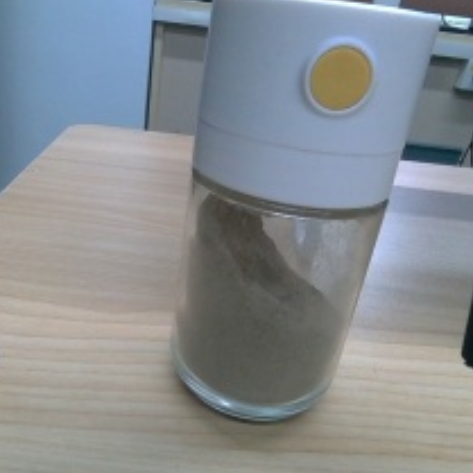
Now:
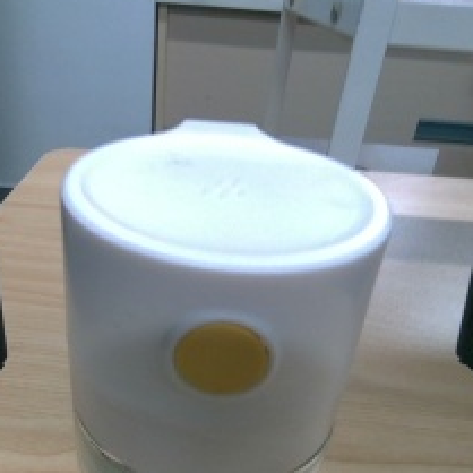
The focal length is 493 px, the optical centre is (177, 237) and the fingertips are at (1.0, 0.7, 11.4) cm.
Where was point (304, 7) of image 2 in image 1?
out of view
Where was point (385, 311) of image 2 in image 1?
[390, 244]
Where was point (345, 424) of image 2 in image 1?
[363, 306]
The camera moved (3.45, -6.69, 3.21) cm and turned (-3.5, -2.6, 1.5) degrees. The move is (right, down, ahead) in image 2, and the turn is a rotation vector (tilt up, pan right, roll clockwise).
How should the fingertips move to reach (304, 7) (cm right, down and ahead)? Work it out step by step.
Same point in image 1: out of view, so can't triangulate
Depth by eye ≈ 30.0 cm
Right of the camera = (x - centre x) * depth / focal length = (304 - 177) * 30.0 / 493 = 7.7 cm
Down from the camera = (y - centre y) * depth / focal length = (7 - 237) * 30.0 / 493 = -14.0 cm
From the fingertips = (right, down, depth) - fingertips = (7.7, -14.0, 30.0) - (1.0, 0.7, 11.4) = (6.7, -14.7, 18.6) cm
Between the fingers? no
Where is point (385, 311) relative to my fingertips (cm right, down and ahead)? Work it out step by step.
Same point in image 1: (390, 244)
Lens distortion: small
Without the rotation = (390, 244) rotated by (3.5, 2.6, -1.5) degrees = (417, 208)
Parallax in y = 208 - 311 = -103 px
Pixels from centre = 208 - 237 = -29 px
Depth = (focal length * move down - pixels from centre * move ahead) / parallax = (493 * (-6.69) - (-29) * 3.21) / (-103) = (-3298.17 - (-93.09)) / (-103) = -3205.08 / (-103) = 31.1 cm
Right of the camera = (x - centre x) * depth / focal length = (385 - 177) * 31.1 / 493 = 13.1 cm
Down from the camera = (y - centre y) * depth / focal length = (311 - 237) * 31.1 / 493 = 4.7 cm
From the fingertips = (right, down, depth) - fingertips = (13.1, 4.7, 31.1) - (1.0, 0.7, 11.4) = (12.1, 4.0, 19.7) cm
Between the fingers? no
